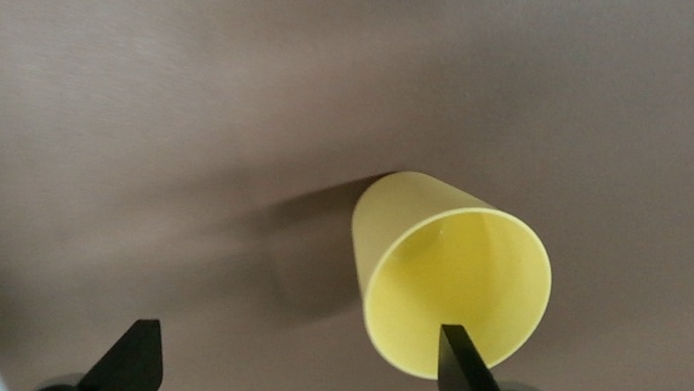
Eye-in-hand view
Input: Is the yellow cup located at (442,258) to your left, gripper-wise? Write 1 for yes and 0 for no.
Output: 0
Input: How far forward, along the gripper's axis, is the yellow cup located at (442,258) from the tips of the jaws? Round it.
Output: 9 centimeters
